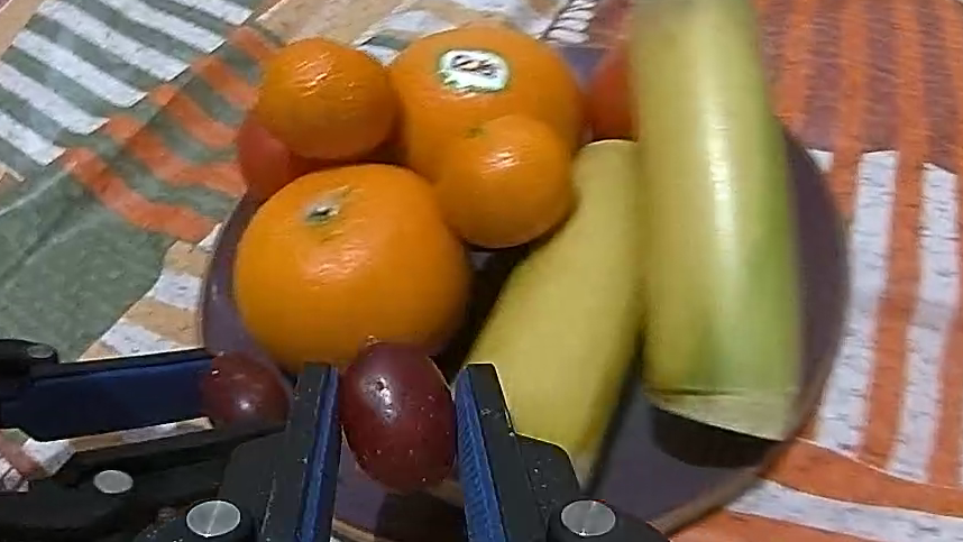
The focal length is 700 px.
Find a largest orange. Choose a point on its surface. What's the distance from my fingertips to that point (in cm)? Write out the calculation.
Where the fingertips would meet: pixel (395, 411), depth ≈ 12.9 cm
Largest orange: pixel (350, 258), depth ≈ 16.5 cm
Forward = object depth − fingertip depth = 16.5 − 12.9 = 3.6 cm
Right of the fingertips ≈ -1.0 cm
Down from the fingertips ≈ -2.7 cm
Distance = √(forward² + right² + down²) = √(3.6² + (-1.0)² + (-2.7)²) = 4.6 cm
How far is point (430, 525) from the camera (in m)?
0.14
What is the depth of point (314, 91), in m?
0.18
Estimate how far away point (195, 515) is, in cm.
7.7
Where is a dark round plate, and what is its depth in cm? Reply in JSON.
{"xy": [668, 470], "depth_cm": 13.8}
